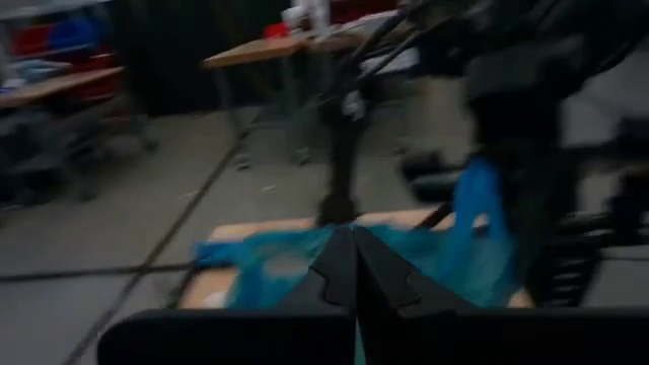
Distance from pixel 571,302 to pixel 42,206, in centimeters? 404.3cm
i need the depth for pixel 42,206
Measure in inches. 122.2in
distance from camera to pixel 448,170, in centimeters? 28.1cm
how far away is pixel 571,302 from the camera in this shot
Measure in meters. 0.745m
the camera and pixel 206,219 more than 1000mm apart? yes
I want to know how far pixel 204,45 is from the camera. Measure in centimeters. 440.5cm
